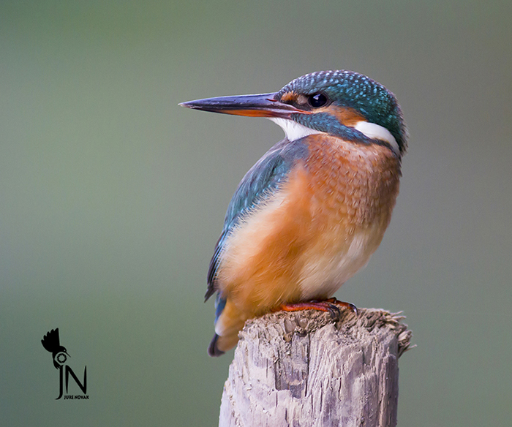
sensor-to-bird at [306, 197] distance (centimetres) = 23.9
